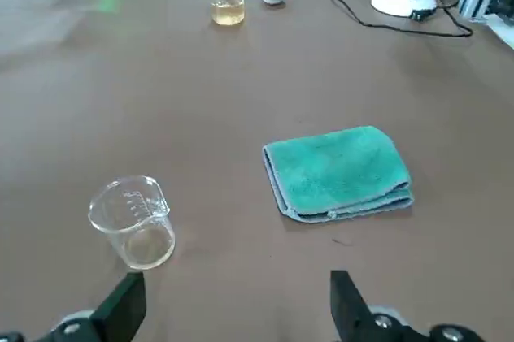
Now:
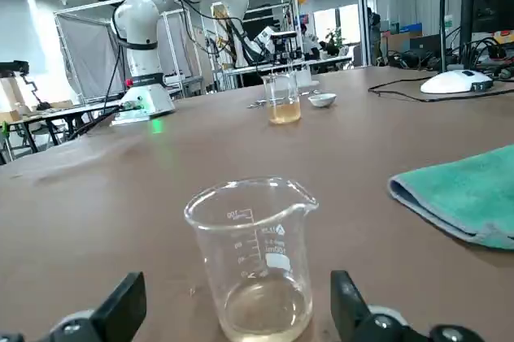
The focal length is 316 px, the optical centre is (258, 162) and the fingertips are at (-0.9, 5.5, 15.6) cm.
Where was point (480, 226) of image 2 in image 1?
[297, 201]
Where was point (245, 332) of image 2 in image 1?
[138, 261]
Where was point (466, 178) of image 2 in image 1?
[313, 156]
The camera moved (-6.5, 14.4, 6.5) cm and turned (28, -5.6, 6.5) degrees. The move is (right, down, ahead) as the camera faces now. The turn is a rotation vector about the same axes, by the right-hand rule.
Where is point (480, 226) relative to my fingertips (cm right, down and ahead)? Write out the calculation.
Same point in image 1: (297, 201)
Lens distortion: small
Without the rotation = (297, 201) rotated by (-28, 5.6, -6.5) degrees = (357, 378)
Disparity in y = 378 - 226 = 152 px
Pixels from centre = 378 - 162 = 216 px
Depth = (focal length * move down - pixels from centre * move ahead) / disparity = (316 * 14.4 - 216 * 6.5) / 152 = (4550.4 - 1404) / 152 = 3146.4 / 152 = 20.7 cm
Right of the camera ≈ 14.7 cm
Down from the camera ≈ 4.2 cm
From the fingertips = (right, down, depth) - fingertips = (14.7, 4.2, 20.7) - (-0.9, 5.5, 15.6) = (15.6, -1.3, 5.1) cm
Is that point where the fingertips would close? no
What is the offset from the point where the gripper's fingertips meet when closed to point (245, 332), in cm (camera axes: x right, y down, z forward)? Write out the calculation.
Same point in image 1: (138, 261)
Lens distortion: small
Without the rotation = (138, 261) rotated by (-28, 5.6, -6.5) degrees = (163, 491)
Disparity in y = 491 - 332 = 159 px
Pixels from centre = 491 - 162 = 329 px
Depth = (focal length * move down - pixels from centre * move ahead) / disparity = (316 * 14.4 - 329 * 6.5) / 159 = (4550.4 - 2138.5) / 159 = 2411.9 / 159 = 15.2 cm
Right of the camera = (x - centre x) * depth / focal length = (245 - 258) * 15.2 / 316 = -0.6 cm
Down from the camera = (y - centre y) * depth / focal length = (332 - 162) * 15.2 / 316 = 8.2 cm
From the fingertips = (right, down, depth) - fingertips = (-0.6, 8.2, 15.2) - (-0.9, 5.5, 15.6) = (0.3, 2.7, -0.4) cm
Is that point where the fingertips would close? no
